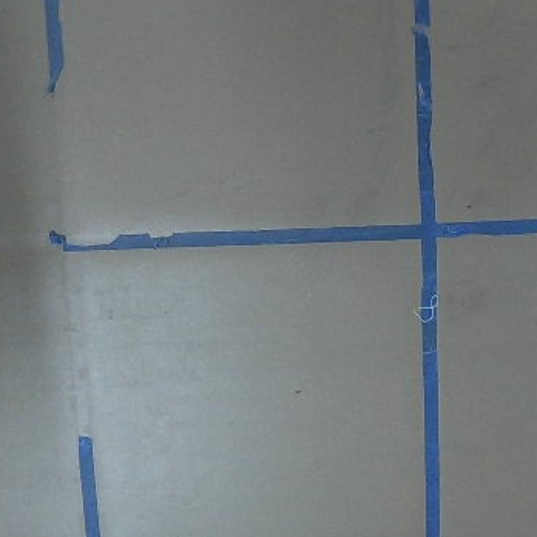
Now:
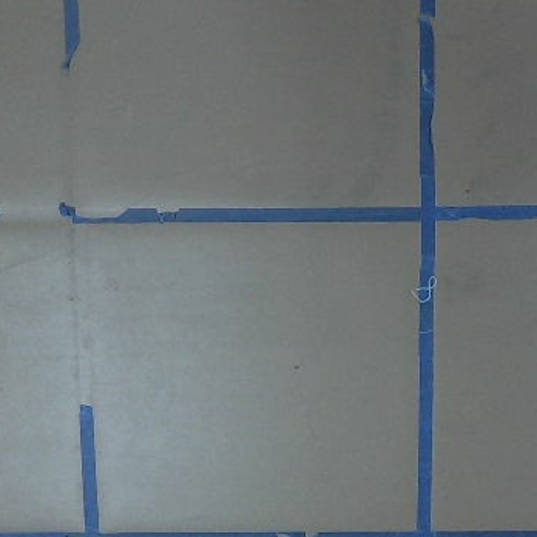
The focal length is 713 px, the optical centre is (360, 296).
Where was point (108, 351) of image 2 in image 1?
[105, 380]
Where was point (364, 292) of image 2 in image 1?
[365, 313]
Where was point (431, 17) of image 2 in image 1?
[426, 27]
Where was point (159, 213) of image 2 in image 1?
[152, 239]
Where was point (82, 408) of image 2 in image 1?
[81, 439]
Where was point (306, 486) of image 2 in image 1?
[311, 512]
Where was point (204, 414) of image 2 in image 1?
[205, 442]
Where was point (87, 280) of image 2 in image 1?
[80, 309]
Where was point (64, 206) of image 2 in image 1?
[54, 234]
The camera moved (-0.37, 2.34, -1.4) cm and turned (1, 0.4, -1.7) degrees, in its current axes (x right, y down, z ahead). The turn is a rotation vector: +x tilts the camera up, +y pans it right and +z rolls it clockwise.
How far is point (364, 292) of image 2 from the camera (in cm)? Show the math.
Same point in image 1: (365, 313)
Lens distortion: small
Corrected for the turn = (365, 313) rotated by (-1, -0.4, 1.7) degrees = (359, 326)
Parallax in y = 326 - 292 = 34 px
Pixels from centre = 326 - 296 = 30 px
Depth = (focal length × move down - pixels from centre × move ahead) / parallax = (713 × 2.34 - 30 × (-1.4)) / 34 = (1668.42 - (-42)) / 34 = 1710.42 / 34 = 50.3 cm
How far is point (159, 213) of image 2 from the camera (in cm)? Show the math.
Same point in image 1: (152, 239)
Lens distortion: small
Corrected for the turn = (152, 239) rotated by (-1, -0.4, 1.7) degrees = (148, 245)
Parallax in y = 245 - 213 = 32 px
Pixels from centre = 245 - 296 = -51 px
Depth = (focal length × move down - pixels from centre × move ahead) / parallax = (713 × 2.34 - (-51) × (-1.4)) / 32 = (1668.42 - 71.4) / 32 = 1597.02 / 32 = 49.9 cm
